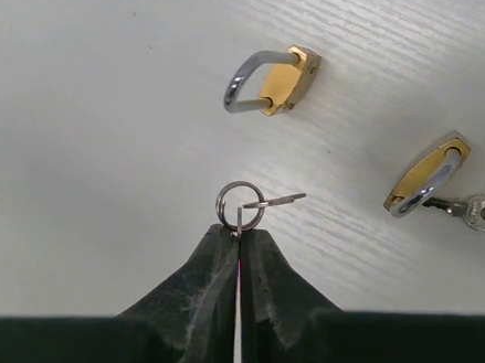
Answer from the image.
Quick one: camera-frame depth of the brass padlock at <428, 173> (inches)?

About 6.9 inches

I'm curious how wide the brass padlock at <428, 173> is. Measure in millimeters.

About 13 millimeters

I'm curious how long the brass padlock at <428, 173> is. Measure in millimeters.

About 38 millimeters

